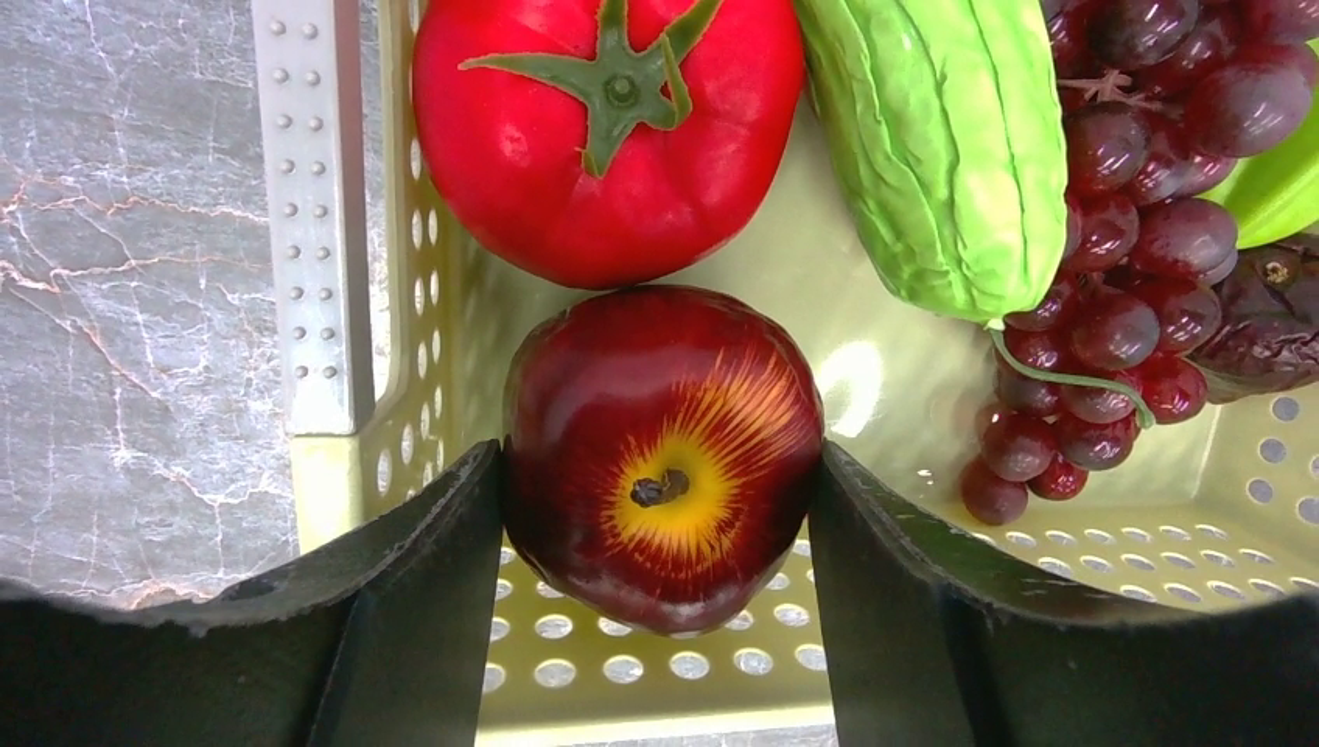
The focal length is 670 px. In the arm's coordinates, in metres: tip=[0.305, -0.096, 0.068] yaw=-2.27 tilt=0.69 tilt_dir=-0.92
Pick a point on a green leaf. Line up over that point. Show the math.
Green leaf: pixel (1266, 193)
Spot straight below the gripper: (661, 459)
Error right in the image ≈ 0.167 m
Error up in the image ≈ 0.058 m
Image right, in the arm's axes = (cos(yaw), sin(yaw)) = (cos(-2.27), sin(-2.27)) = (-0.644, -0.765)
Image up, in the arm's axes = (-sin(yaw), cos(yaw)) = (0.765, -0.644)
Move = error right × image right + error up × image up = 0.167 × (-0.644, -0.765) + 0.058 × (0.765, -0.644) = (-0.063, -0.165) m
New position = tip + move = (0.305, -0.096) + (-0.063, -0.165) = (0.242, -0.261) m
Distance to move = √((-0.063)² + (-0.165)²) = 0.177 m
Already lined up (within 0.02 m)? 0.177 ≥ 0.02, so no
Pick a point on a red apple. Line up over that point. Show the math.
Red apple: pixel (666, 411)
Spot straight below the gripper: (661, 459)
Error right in the image ≈ -0.004 m
Error up in the image ≈ 0.019 m
Image right, in the arm's axes = (cos(yaw), sin(yaw)) = (cos(-2.27), sin(-2.27)) = (-0.644, -0.765)
Image up, in the arm's axes = (-sin(yaw), cos(yaw)) = (0.765, -0.644)
Move = error right × image right + error up × image up = -0.004 × (-0.644, -0.765) + 0.019 × (0.765, -0.644) = (0.017, -0.009) m
New position = tip + move = (0.305, -0.096) + (0.017, -0.009) = (0.322, -0.105) m
Distance to move = √(0.017² + (-0.009)²) = 0.019 m
Already lined up (within 0.02 m)? 0.019 < 0.02, so yes
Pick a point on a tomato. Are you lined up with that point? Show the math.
Tomato: pixel (602, 203)
Spot straight below the gripper: (661, 459)
Error right in the image ≈ -0.012 m
Error up in the image ≈ 0.055 m
Image right, in the arm's axes = (cos(yaw), sin(yaw)) = (cos(-2.27), sin(-2.27)) = (-0.644, -0.765)
Image up, in the arm's axes = (-sin(yaw), cos(yaw)) = (0.765, -0.644)
Move = error right × image right + error up × image up = -0.012 × (-0.644, -0.765) + 0.055 × (0.765, -0.644) = (0.050, -0.026) m
New position = tip + move = (0.305, -0.096) + (0.050, -0.026) = (0.355, -0.122) m
Distance to move = √(0.050² + (-0.026)²) = 0.056 m
Lined up (within 0.02 m)? 0.056 ≥ 0.02, so no
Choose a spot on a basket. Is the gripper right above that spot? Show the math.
Basket: pixel (1189, 529)
Spot straight below the gripper: (661, 459)
Error right in the image ≈ 0.187 m
Error up in the image ≈ -0.052 m
Image right, in the arm's axes = (cos(yaw), sin(yaw)) = (cos(-2.27), sin(-2.27)) = (-0.644, -0.765)
Image up, in the arm's axes = (-sin(yaw), cos(yaw)) = (0.765, -0.644)
Move = error right × image right + error up × image up = 0.187 × (-0.644, -0.765) + (-0.052) × (0.765, -0.644) = (-0.160, -0.110) m
New position = tip + move = (0.305, -0.096) + (-0.160, -0.110) = (0.145, -0.206) m
Distance to move = √((-0.160)² + (-0.110)²) = 0.194 m
Lined up (within 0.02 m)? 0.194 ≥ 0.02, so no
